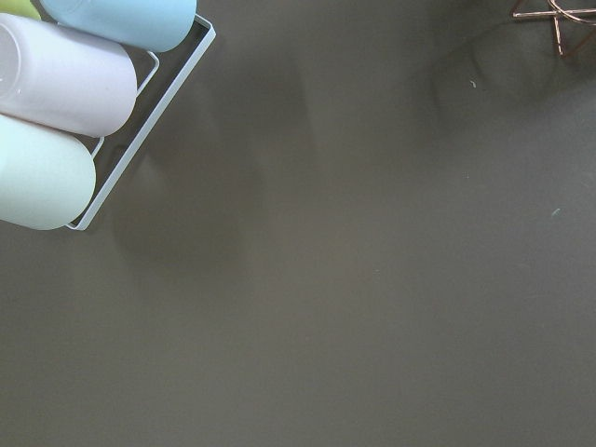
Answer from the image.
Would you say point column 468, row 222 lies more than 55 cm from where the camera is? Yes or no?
No.

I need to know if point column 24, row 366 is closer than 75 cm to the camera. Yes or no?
Yes.

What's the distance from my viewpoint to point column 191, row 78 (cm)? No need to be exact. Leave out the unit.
41

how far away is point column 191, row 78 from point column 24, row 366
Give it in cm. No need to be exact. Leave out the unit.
30

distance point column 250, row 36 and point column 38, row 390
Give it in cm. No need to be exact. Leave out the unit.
38

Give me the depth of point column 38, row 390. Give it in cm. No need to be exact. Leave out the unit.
39

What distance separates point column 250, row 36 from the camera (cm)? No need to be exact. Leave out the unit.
41

